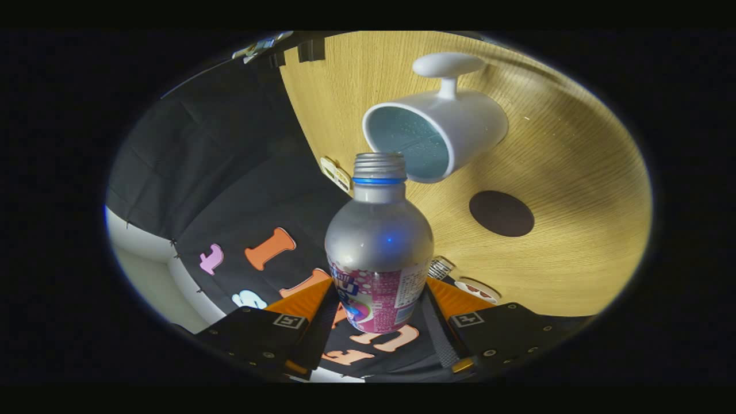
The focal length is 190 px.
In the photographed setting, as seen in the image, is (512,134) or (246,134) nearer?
(512,134)

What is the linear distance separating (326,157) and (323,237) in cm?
37.6

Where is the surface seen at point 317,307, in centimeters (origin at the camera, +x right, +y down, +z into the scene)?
(-3.3, 6.3, 9.5)

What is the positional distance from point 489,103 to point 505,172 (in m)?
0.079

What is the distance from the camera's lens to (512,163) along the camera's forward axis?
119mm

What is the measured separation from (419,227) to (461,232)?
0.712ft

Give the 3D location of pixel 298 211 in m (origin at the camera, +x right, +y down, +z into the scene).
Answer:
(-0.310, -0.016, 0.745)

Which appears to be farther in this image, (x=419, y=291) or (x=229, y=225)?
(x=229, y=225)

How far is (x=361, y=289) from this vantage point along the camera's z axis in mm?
99

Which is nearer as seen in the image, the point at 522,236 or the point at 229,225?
the point at 522,236

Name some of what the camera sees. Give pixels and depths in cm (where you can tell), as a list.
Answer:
- white cup (439, 130)
- wooden table (574, 230)
- white handle (448, 66)
- small pale tag (335, 172)
- black cloth wall (218, 172): 58.8 cm
- dark round coaster (502, 213): 17.2 cm

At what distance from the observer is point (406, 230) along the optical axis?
9.3cm

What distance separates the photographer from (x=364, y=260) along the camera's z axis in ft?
0.294

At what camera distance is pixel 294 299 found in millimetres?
101

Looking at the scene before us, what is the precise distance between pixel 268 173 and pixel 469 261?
85.8 cm

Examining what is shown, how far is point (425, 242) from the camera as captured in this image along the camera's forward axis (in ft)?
0.321

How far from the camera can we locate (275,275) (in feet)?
2.196

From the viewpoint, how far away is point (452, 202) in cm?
23.8
